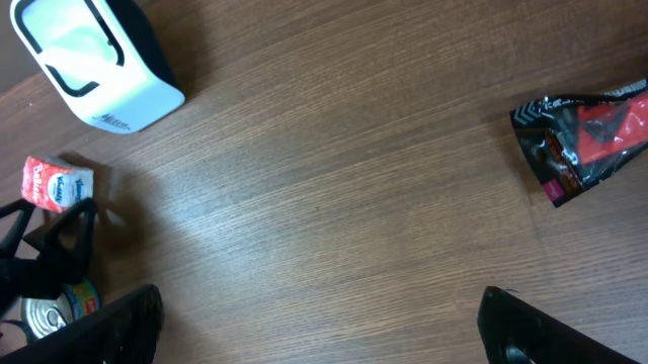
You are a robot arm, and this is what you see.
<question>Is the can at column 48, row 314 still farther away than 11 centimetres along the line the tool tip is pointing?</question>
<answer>Yes.</answer>
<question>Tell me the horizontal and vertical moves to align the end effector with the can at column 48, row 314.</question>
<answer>29.2 centimetres to the left and 20.3 centimetres down, roughly.</answer>
